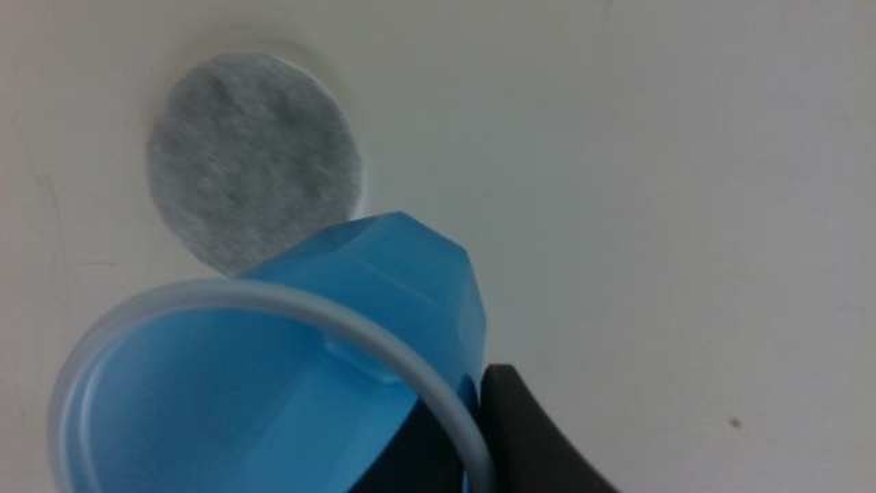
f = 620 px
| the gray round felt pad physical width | 0.085 m |
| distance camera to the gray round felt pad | 0.242 m |
